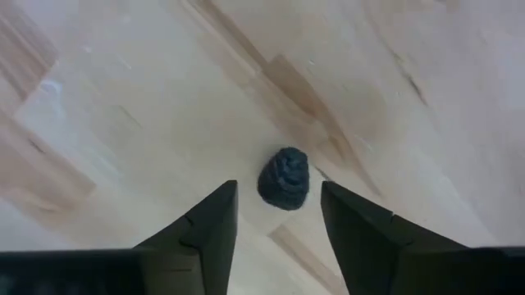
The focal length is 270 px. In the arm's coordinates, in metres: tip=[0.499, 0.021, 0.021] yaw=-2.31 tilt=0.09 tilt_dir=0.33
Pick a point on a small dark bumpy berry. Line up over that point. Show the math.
Small dark bumpy berry: pixel (283, 187)
Where the gripper would land: (285, 182)
Offset right in the image ≈ -0.001 m
Offset up in the image ≈ -0.002 m
Image right, in the arm's axes = (cos(yaw), sin(yaw)) = (cos(-2.31), sin(-2.31)) = (-0.674, -0.739)
Image up, in the arm's axes = (-sin(yaw), cos(yaw)) = (0.739, -0.674)
Move = offset right · image right + offset up · image up = -0.001 · (-0.674, -0.739) + (-0.002) · (0.739, -0.674) = (-0.001, 0.002) m
Goal = tip + move = (0.499, 0.021) + (-0.001, 0.002) = (0.498, 0.023) m
Length of the move = √((-0.001)² + 0.002²) = 0.002 m
Lined up before the move (within 0.02 m)? 0.002 < 0.02, so yes
